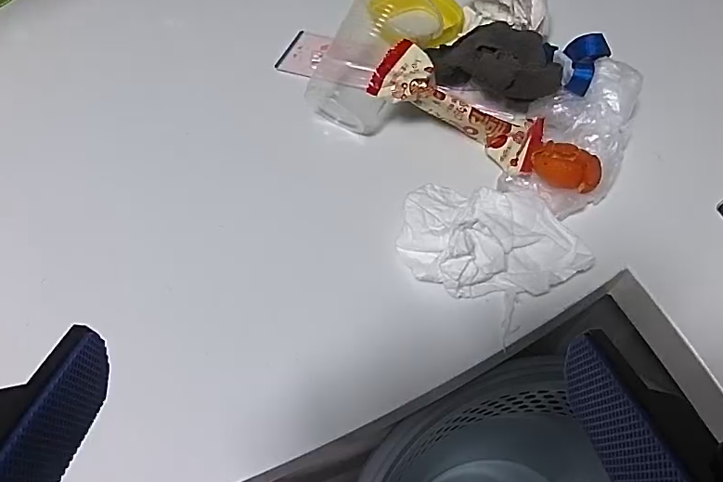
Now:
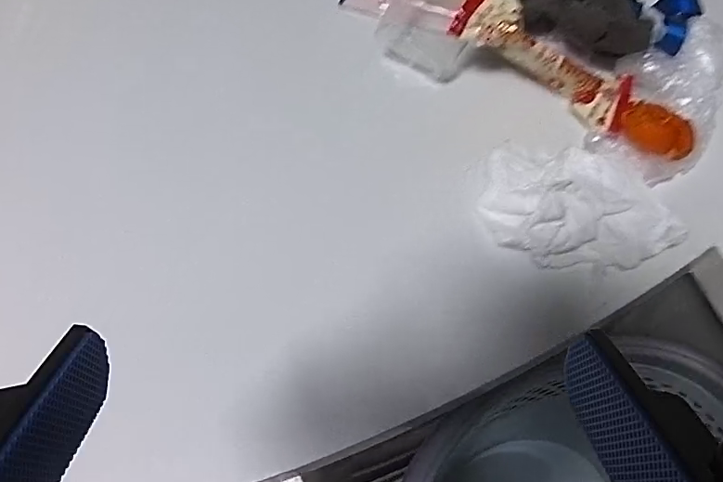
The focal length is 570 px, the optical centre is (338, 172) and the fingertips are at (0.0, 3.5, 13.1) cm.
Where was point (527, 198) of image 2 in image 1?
[439, 237]
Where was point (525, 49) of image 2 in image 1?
[437, 102]
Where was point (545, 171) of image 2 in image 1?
[458, 211]
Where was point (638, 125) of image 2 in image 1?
[546, 164]
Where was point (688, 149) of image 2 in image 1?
[595, 183]
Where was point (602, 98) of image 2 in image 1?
[513, 141]
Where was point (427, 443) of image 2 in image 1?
[368, 462]
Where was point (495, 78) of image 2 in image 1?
[416, 128]
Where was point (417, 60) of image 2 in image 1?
[342, 117]
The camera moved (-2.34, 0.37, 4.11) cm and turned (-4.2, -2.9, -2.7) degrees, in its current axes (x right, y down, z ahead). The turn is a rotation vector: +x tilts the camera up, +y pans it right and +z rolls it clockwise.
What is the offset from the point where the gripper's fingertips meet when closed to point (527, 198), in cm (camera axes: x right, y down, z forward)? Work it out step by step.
In image 1: (439, 237)
Lens distortion: too large to triangulate
Depth by eye ≈ 29.5 cm
Right of the camera ≈ 10.1 cm
Down from the camera ≈ 1.4 cm
From the fingertips = (right, down, depth) − fingertips = (10.1, 1.4, 29.5) − (0.0, 3.5, 13.1) = (10.1, -2.1, 16.4) cm
If I closed now, would that point be between the fingertips? no
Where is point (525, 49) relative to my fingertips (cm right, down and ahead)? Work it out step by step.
In image 1: (437, 102)
Lens distortion: too large to triangulate
Depth by eye ≈ 30.8 cm
Right of the camera ≈ 10.7 cm
Down from the camera ≈ -7.0 cm
From the fingertips = (right, down, depth) − fingertips = (10.7, -7.0, 30.8) − (0.0, 3.5, 13.1) = (10.7, -10.5, 17.7) cm
If I closed now, would that point be between the fingertips? no
